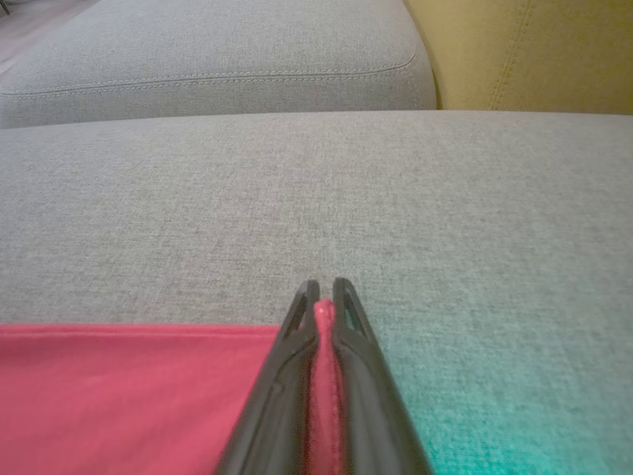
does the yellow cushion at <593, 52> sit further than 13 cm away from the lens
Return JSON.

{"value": true}

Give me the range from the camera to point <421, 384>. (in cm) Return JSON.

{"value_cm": 8.4}

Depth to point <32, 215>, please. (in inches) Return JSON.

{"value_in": 5.7}

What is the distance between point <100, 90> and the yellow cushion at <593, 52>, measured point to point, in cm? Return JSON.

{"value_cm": 48.1}

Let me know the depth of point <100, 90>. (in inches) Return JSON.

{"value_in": 14.7}

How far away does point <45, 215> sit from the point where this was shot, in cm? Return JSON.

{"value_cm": 14.5}

